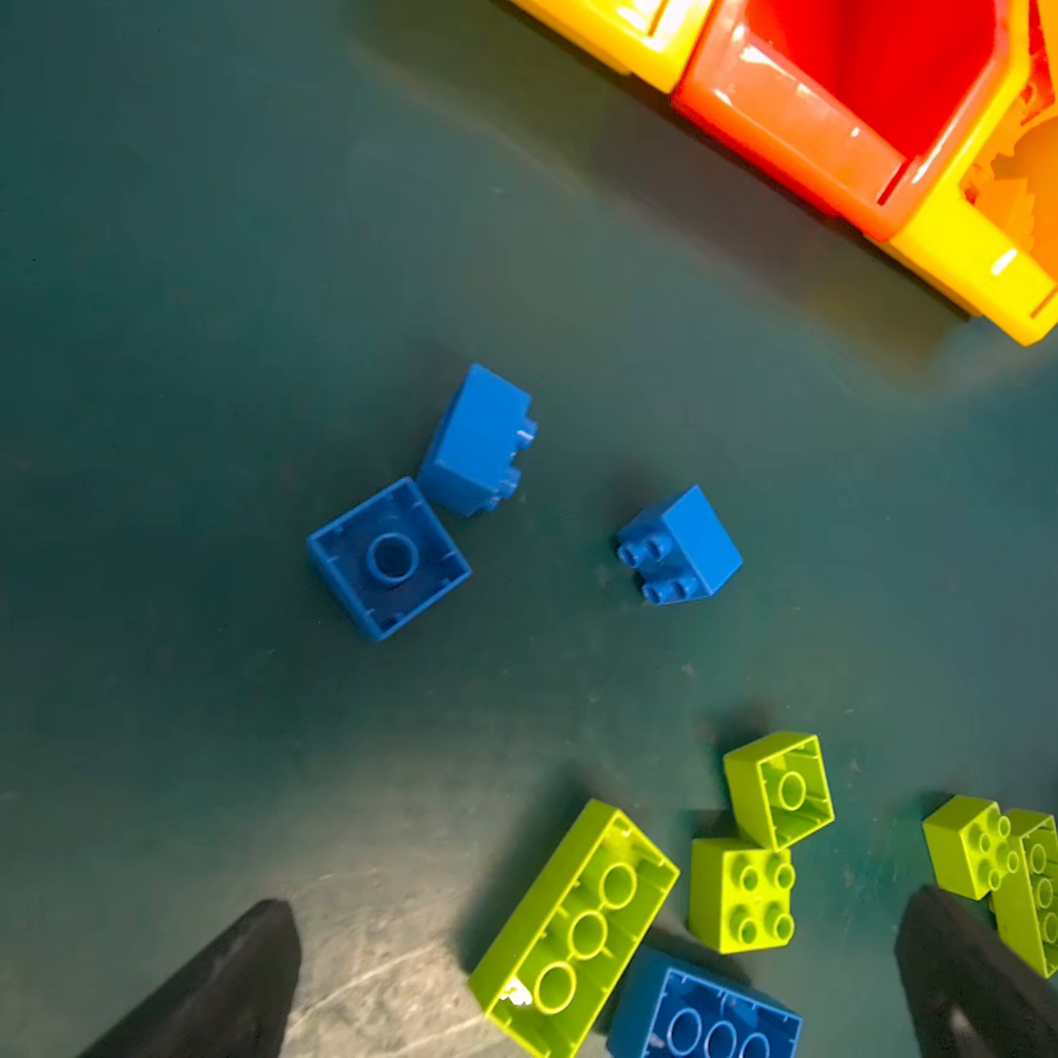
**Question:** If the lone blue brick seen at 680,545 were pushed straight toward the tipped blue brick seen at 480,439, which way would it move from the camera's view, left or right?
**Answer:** Left.

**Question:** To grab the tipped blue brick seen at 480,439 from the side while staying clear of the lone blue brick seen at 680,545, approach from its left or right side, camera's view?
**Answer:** Left.

